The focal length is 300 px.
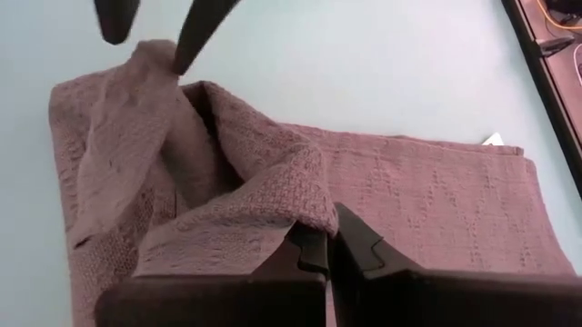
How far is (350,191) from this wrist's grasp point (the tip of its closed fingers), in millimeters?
174

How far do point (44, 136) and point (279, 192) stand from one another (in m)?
0.23

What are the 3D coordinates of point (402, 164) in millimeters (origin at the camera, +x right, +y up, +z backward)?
(112, 0, -304)

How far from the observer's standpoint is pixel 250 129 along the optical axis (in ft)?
0.44

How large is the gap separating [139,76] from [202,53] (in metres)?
0.16

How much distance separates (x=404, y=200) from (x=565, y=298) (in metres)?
0.27

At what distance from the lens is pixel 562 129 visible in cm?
42.2

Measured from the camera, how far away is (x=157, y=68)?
0.434 ft

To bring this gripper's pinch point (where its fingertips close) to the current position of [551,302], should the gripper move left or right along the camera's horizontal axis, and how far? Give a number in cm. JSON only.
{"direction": "right", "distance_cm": 2.0}

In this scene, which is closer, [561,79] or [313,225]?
[313,225]

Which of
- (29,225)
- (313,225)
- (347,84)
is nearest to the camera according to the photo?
(313,225)

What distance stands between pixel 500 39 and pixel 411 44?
195mm

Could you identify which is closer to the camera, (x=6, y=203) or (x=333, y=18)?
(x=6, y=203)

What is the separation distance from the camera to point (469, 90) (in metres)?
0.39

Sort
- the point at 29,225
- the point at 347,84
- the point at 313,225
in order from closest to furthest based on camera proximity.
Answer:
the point at 313,225
the point at 29,225
the point at 347,84

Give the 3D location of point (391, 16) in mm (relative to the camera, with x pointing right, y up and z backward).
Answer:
(129, 197, -387)

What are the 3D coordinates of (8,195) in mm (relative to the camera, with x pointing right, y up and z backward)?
(-200, -21, -204)

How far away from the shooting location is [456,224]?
30.2cm

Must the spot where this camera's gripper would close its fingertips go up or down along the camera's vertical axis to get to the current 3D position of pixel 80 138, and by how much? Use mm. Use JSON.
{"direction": "up", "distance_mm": 38}

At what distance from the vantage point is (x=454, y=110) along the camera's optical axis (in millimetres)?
365

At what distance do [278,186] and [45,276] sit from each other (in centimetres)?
19.9

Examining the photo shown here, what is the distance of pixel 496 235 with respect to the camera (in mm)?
315

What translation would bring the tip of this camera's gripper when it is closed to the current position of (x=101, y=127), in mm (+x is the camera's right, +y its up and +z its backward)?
(-98, 36, -23)

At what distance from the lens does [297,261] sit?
0.06 metres

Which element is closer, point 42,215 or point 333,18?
point 42,215

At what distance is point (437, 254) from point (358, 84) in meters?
0.19

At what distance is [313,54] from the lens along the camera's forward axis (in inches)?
12.52
